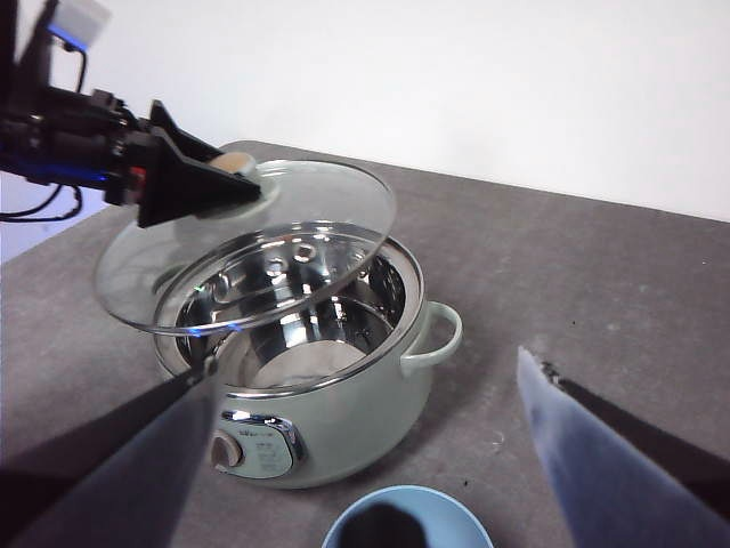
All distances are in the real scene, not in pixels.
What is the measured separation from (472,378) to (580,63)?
45.7 centimetres

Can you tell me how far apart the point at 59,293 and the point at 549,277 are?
653mm

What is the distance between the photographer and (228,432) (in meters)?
0.377

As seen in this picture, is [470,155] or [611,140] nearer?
[611,140]

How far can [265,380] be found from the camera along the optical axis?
0.522m

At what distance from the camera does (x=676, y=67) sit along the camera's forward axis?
637 mm

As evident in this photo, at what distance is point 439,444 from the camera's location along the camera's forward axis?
0.471 m

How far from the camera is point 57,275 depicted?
0.746 m

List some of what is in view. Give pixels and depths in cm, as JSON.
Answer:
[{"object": "bowl", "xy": [456, 524], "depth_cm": 37.4}, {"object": "lid", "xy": [245, 244], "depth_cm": 48.6}, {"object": "perforated metal insert", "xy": [302, 275], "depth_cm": 49.7}]

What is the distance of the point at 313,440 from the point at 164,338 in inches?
6.06

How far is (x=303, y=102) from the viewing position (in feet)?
3.198

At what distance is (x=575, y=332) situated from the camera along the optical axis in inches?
22.35

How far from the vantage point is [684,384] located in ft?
1.639

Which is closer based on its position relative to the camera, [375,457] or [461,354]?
[375,457]

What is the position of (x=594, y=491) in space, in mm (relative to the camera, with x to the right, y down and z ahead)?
(42, 42, 99)

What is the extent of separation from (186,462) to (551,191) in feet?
2.607

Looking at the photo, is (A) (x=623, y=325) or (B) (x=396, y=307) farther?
(A) (x=623, y=325)

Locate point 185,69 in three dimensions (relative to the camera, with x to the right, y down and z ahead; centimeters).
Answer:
(-38.9, -41.9, 106.5)
